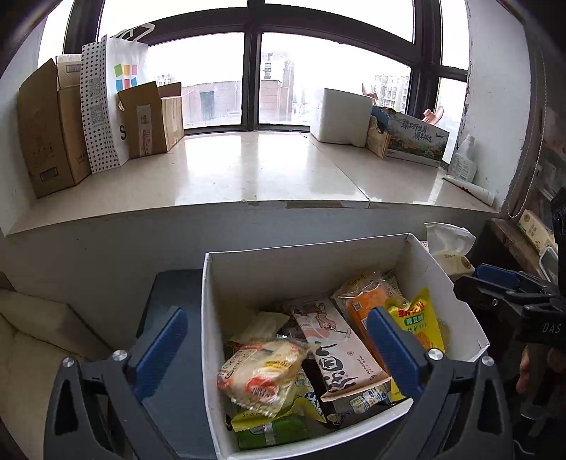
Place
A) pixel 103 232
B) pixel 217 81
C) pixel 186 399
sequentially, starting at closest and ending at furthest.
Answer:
pixel 186 399
pixel 103 232
pixel 217 81

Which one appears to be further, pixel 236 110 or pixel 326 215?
pixel 236 110

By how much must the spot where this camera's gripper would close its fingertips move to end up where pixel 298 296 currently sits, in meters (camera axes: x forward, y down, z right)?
(0.173, 0.039, 0.028)

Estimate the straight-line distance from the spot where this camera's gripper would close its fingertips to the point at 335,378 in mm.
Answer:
103

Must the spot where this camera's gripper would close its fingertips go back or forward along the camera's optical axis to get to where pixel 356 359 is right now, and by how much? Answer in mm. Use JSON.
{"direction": "forward", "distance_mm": 53}

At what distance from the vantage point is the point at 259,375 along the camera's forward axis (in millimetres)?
164

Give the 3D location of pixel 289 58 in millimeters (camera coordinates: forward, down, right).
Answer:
(575, -679, 37)

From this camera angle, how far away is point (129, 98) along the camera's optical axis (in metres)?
0.368

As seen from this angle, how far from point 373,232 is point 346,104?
43.3 centimetres

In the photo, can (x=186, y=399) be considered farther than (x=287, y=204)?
No

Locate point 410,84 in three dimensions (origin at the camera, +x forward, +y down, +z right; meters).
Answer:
(0.634, -0.712, 0.583)

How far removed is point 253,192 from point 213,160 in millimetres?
187

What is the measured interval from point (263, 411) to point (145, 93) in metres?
0.661

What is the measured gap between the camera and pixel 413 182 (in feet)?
1.454

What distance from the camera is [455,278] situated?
11.47 inches

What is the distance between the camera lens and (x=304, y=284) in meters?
0.290

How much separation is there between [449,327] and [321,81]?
2.810 feet

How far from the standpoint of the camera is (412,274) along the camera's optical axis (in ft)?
0.932

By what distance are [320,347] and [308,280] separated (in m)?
0.101

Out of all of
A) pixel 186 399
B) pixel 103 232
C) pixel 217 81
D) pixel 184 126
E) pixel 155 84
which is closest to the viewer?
pixel 186 399

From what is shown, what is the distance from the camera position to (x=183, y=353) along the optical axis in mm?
250

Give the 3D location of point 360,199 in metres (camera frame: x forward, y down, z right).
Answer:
(0.333, -0.075, 0.133)

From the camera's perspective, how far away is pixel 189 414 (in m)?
0.186

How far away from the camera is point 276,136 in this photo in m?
0.646

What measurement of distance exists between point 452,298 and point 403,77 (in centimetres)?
96.9

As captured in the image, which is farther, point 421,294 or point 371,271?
point 371,271

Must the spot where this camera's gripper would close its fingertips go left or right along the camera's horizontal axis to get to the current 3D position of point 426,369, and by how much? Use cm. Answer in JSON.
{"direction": "right", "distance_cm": 5.6}
